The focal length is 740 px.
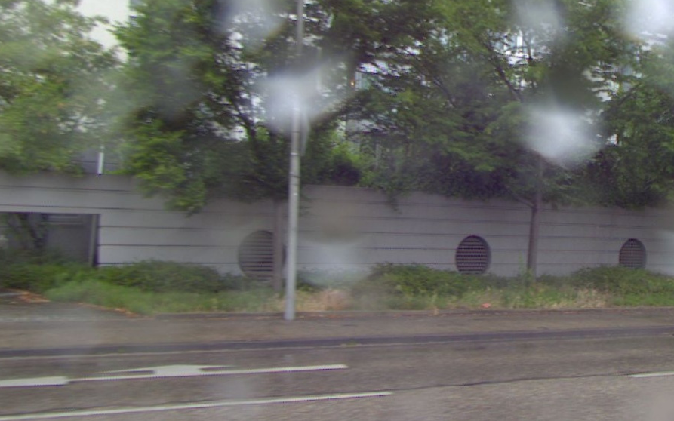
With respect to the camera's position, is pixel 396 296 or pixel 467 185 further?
pixel 467 185

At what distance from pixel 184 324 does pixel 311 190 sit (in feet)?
18.1

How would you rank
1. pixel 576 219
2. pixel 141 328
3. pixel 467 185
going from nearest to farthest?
1. pixel 141 328
2. pixel 467 185
3. pixel 576 219

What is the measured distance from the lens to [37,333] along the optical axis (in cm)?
995

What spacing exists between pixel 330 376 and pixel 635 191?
9.52 metres

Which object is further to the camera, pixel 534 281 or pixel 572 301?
pixel 534 281

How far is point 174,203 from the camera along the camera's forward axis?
12.3 m

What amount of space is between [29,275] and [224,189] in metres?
3.73

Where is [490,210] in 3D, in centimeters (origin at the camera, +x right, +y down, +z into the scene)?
(365, 1, 1737)

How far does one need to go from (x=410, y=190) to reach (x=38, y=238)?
764 cm

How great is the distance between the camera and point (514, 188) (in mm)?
16302

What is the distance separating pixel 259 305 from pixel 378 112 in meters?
4.26

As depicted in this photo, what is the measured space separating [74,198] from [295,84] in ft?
16.2

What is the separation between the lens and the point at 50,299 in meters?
12.9

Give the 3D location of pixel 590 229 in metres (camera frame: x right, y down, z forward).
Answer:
(6.53, 0.46, 18.47)

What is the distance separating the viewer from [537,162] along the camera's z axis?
1573 cm

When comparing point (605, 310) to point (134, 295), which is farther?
point (605, 310)

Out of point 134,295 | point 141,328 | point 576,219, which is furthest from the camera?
point 576,219

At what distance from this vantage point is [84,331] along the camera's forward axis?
1007 centimetres

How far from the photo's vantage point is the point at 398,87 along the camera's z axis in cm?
1431

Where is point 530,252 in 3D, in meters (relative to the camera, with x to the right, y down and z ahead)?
(4.24, 0.87, 15.78)

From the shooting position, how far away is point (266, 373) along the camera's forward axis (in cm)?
1531

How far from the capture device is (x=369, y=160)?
1734 cm
